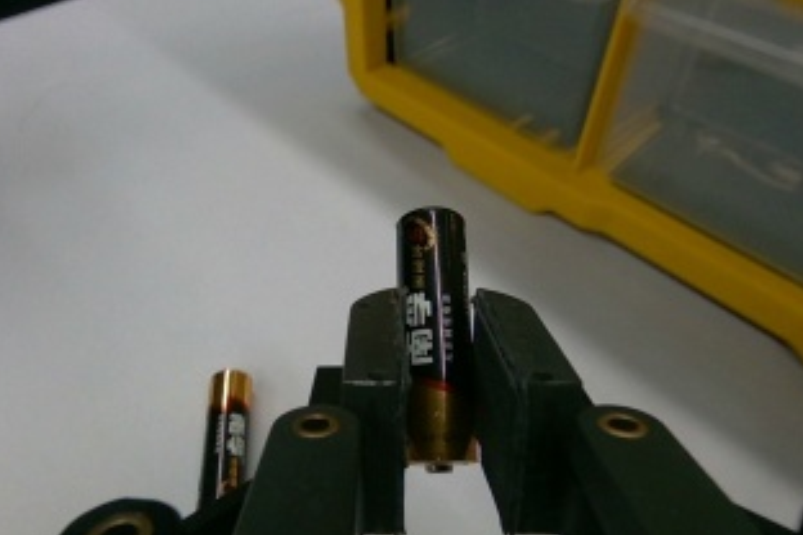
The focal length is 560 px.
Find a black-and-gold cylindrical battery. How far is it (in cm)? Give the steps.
Location: (431, 227)
Endpoints: (431, 209), (441, 468)
Span in pixels = √((441 − 431)² + (468 − 209)²) = 259 px
Real span ≈ 4.1 cm
Distance from the camera = focal length × real span / span in pixels = 560 × 4.1 / 259 = 8.9 cm
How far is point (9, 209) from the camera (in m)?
0.262
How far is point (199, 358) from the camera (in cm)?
20.5
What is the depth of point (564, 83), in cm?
21.6
